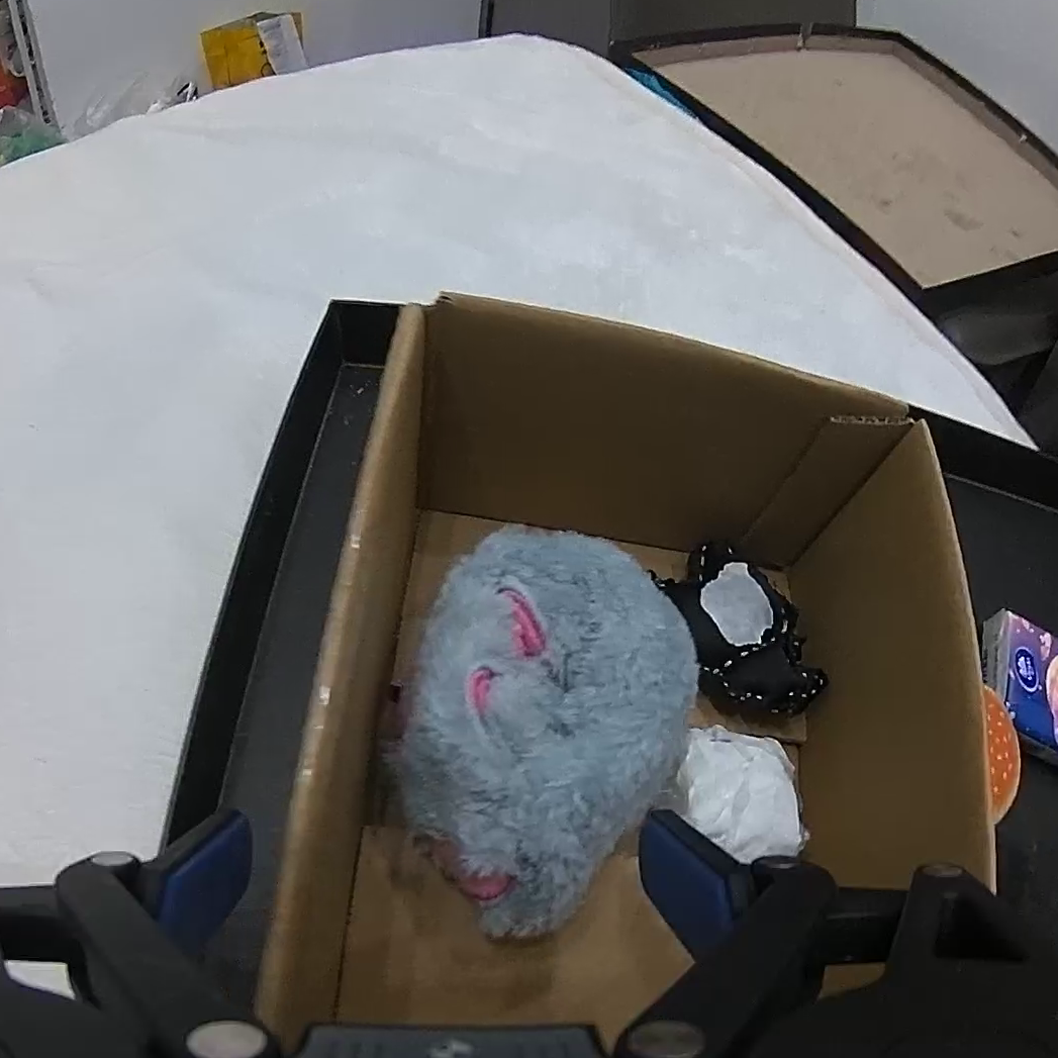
**Can you tell me if the grey plush toy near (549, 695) is too wide for a gripper that opens to 4 centimetres?
a: Yes b: No**
a: Yes

**the spot where the cardboard box near (645, 441) is: what camera-relative move (left/right, up/down, forward/back) gets the grey plush toy near (549, 695) there?
a: left 3.6 centimetres, up 7.3 centimetres, forward 4.2 centimetres b: right 3.6 centimetres, up 7.3 centimetres, forward 4.2 centimetres c: left 3.6 centimetres, down 7.3 centimetres, forward 4.2 centimetres d: right 3.6 centimetres, down 7.3 centimetres, forward 4.2 centimetres**
b: right 3.6 centimetres, up 7.3 centimetres, forward 4.2 centimetres

